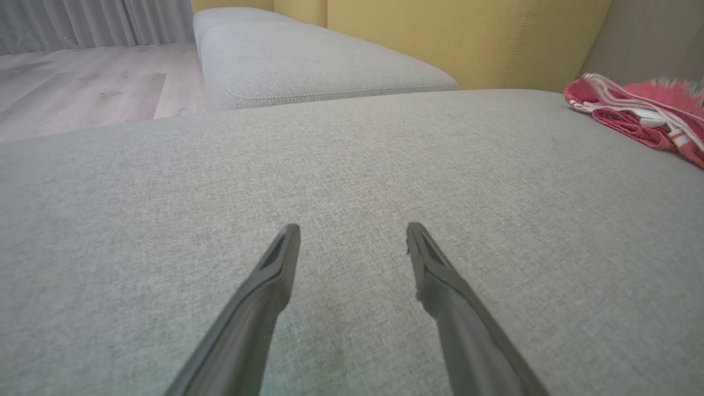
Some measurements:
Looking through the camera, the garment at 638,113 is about 11.3 inches away.
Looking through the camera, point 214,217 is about 5.5 inches away.
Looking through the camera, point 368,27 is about 40.4 inches away.
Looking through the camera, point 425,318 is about 4.2 inches away.
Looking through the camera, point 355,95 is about 20.7 inches away.
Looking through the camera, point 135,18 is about 97.5 inches away.
